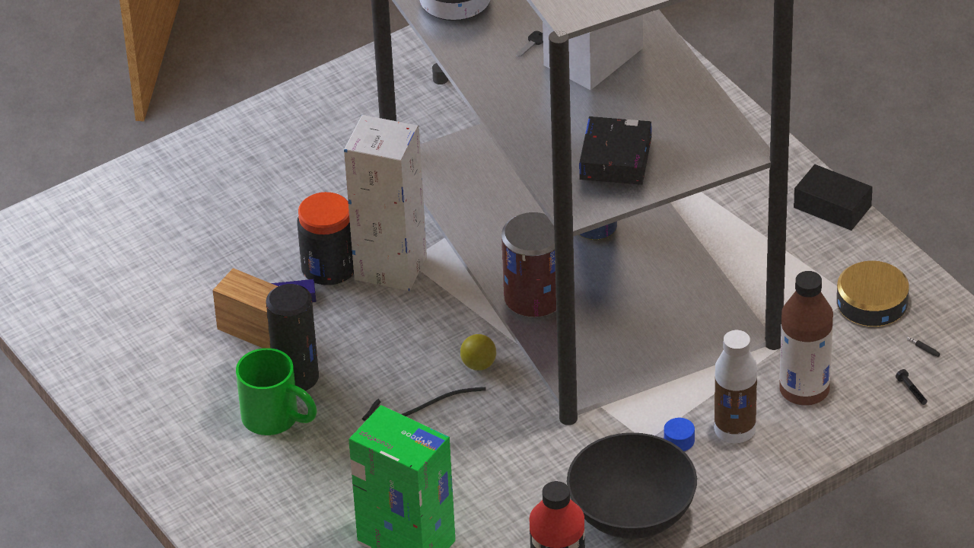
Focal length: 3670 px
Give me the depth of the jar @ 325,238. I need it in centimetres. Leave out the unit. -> 438
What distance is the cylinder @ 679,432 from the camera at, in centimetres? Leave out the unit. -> 421
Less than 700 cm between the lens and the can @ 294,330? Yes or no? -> yes
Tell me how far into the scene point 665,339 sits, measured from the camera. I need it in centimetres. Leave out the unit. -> 434
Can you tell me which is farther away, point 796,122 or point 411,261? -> point 796,122
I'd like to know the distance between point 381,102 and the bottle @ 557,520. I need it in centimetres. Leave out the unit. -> 75
